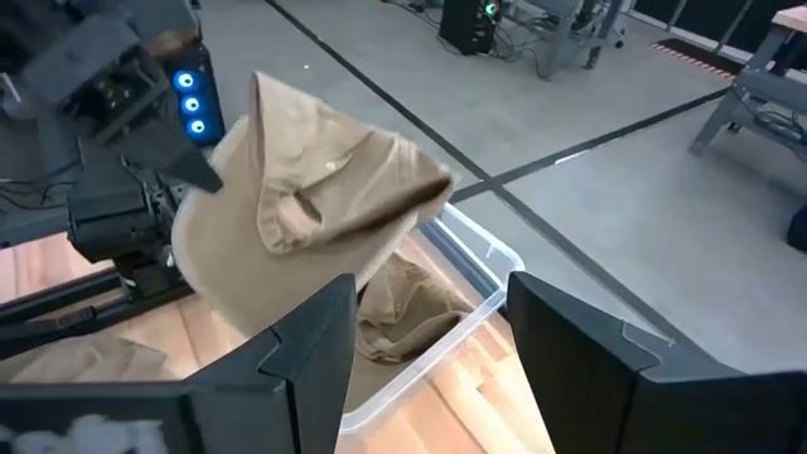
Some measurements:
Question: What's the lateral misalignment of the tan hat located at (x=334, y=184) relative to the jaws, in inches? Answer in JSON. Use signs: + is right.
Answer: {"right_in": -2.1}

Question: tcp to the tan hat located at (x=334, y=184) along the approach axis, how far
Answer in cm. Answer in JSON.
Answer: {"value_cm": 16.2}

